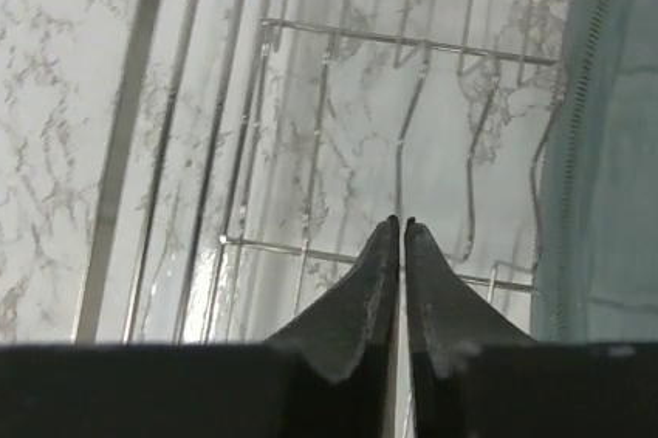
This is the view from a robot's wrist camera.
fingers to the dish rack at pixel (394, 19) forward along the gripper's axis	18.2 cm
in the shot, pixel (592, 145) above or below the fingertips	Above
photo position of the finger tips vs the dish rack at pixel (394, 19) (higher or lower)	Lower
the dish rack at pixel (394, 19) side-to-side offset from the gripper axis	Left by 0.5 cm
